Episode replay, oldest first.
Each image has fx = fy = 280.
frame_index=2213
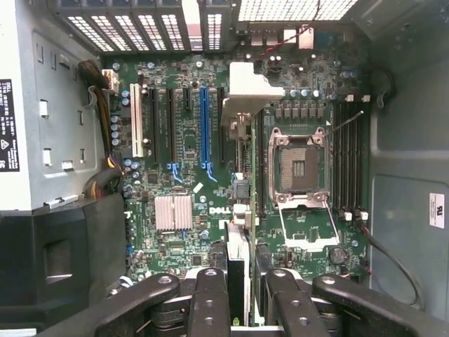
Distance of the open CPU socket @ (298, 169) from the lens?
About 345 millimetres.
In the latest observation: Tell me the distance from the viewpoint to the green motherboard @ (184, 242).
348 millimetres from the camera.
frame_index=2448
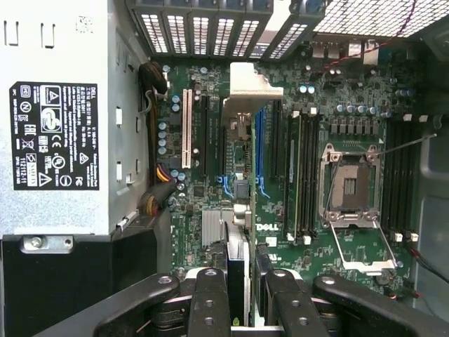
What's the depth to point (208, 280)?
Somewhere near 105 millimetres.
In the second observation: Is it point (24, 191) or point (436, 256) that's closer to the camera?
Point (24, 191) sits closer.
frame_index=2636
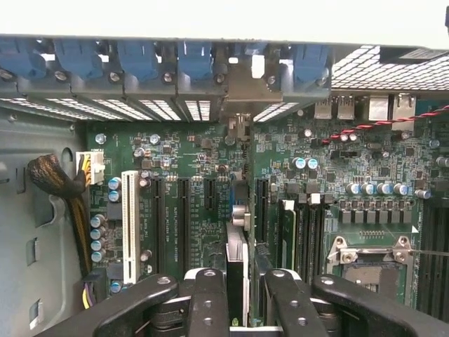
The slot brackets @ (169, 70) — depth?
I'd say 106 millimetres.
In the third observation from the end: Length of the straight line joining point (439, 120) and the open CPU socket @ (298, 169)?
That's roughly 148 millimetres.
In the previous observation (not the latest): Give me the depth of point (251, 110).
About 131 millimetres from the camera.
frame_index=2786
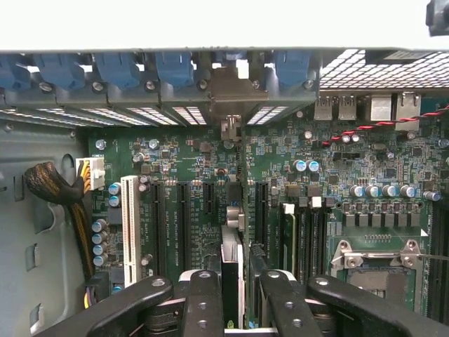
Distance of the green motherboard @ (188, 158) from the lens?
That's 217 millimetres.
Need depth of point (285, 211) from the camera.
Its depth is about 200 millimetres.
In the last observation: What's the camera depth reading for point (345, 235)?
Somewhere near 222 millimetres.
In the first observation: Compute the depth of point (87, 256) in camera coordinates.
The depth is 231 millimetres.
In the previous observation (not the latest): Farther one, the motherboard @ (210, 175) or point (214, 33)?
The motherboard @ (210, 175) is deeper.
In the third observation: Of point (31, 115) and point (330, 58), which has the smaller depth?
Point (330, 58), it seems.
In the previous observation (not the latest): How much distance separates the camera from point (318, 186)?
About 224 millimetres.
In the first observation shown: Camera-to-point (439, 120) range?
Somewhere near 243 millimetres.
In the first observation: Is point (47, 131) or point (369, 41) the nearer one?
Point (47, 131) is nearer the lens.
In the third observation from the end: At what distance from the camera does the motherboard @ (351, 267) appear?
291 millimetres, roughly.
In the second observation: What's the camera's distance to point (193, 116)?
The camera is 312 millimetres from point (193, 116).
